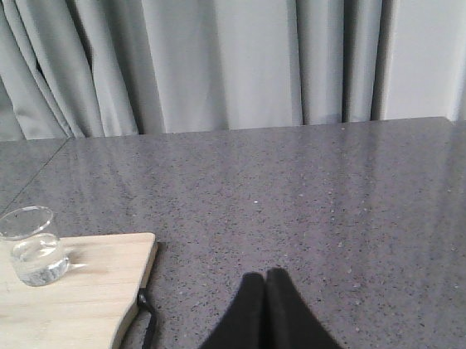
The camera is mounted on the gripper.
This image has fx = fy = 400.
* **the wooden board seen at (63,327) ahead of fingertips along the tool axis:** 18.4 centimetres
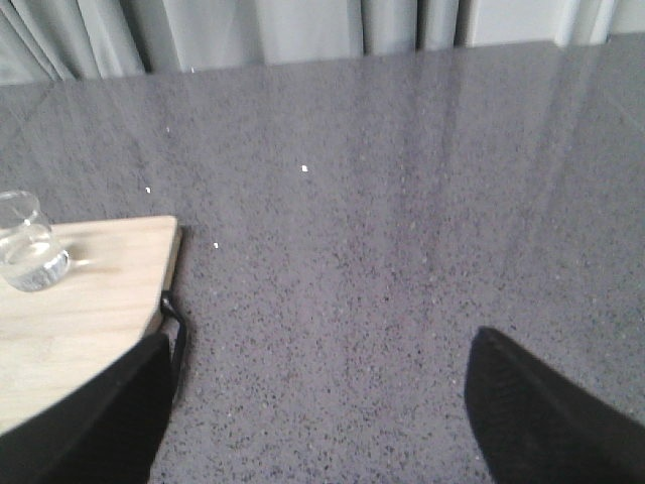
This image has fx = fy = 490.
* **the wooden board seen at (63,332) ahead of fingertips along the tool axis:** 20.3 centimetres
